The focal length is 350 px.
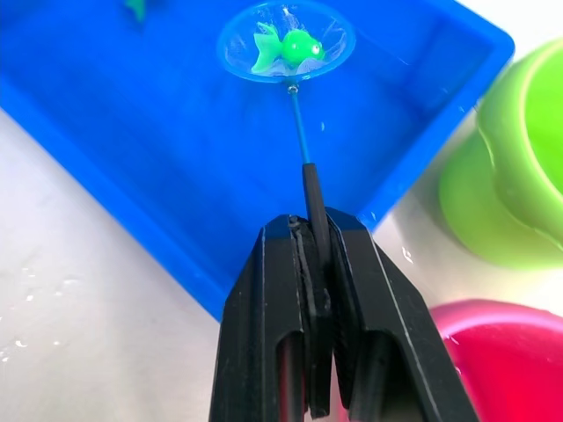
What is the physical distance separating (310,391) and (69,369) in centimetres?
17.8

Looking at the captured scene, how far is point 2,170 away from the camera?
0.699ft

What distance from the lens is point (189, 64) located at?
0.735 ft

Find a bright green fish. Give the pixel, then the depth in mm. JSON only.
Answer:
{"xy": [290, 48], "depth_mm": 171}

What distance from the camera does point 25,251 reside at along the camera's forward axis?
0.203 metres

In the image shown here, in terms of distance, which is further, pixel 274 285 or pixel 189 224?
pixel 189 224

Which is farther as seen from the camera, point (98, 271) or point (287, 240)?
point (98, 271)

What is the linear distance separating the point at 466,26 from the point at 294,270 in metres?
0.179

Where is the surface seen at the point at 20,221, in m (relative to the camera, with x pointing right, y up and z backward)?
(-0.159, -0.008, -0.207)

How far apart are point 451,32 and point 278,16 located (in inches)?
3.66

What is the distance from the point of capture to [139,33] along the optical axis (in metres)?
0.228

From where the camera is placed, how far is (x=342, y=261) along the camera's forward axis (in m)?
0.066

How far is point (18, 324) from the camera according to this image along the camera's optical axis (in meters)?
0.191

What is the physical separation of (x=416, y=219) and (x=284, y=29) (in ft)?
0.447

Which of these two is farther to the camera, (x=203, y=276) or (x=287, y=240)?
(x=203, y=276)

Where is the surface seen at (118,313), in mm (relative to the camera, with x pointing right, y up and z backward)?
(-94, -60, -196)

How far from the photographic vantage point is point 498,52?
16.9 cm

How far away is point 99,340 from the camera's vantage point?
0.191 metres
